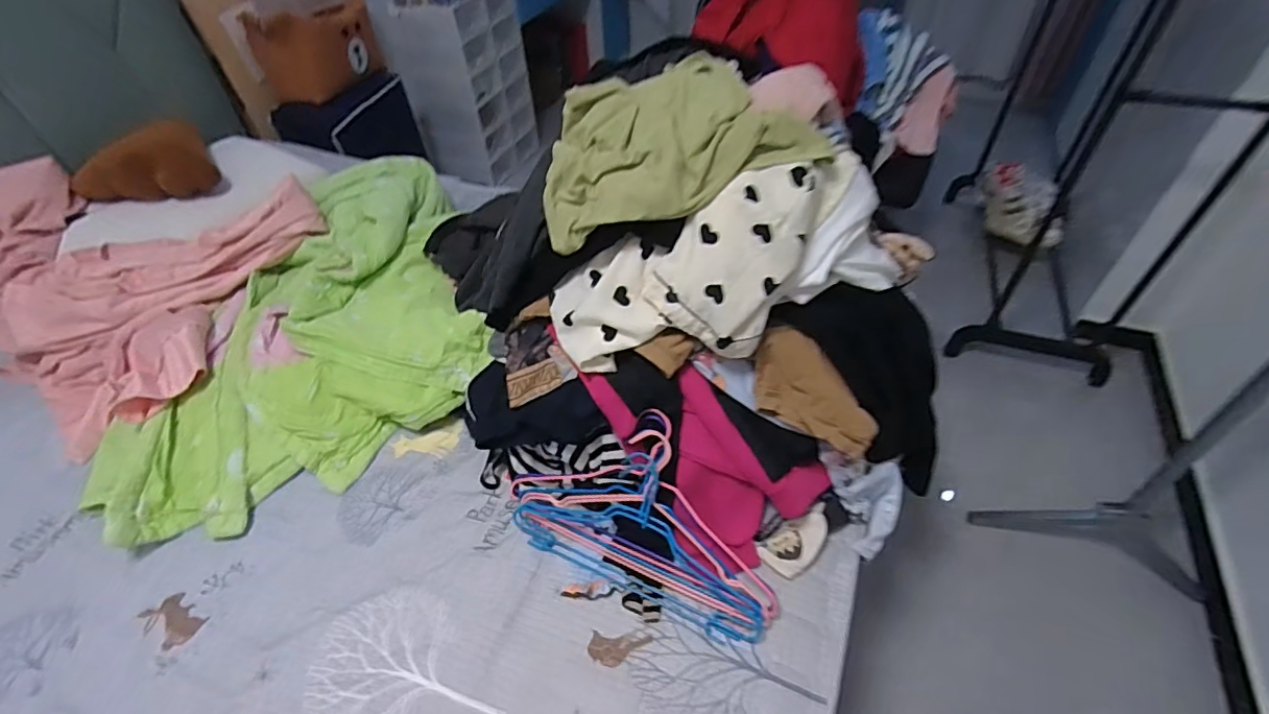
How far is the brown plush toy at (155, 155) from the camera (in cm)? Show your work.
Endpoints: (70, 184), (221, 174)
Physical size ~ 33.6 cm
Apparent size = sqrt((221 - 70)**2 + (184 - 174)**2) = 151 px
Focal length ~ 580 px
Distance = focal length * physical size / apparent size = 580 * 33.6 / 151 = 129.1 cm
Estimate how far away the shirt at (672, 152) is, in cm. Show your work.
Endpoints: (547, 232), (830, 141)
Physical size ~ 37.9 cm
Apparent size = sqrt((830 - 547)**2 + (232 - 141)**2) = 297 px
Distance = focal length * physical size / apparent size = 580 * 37.9 / 297 = 74.0 cm
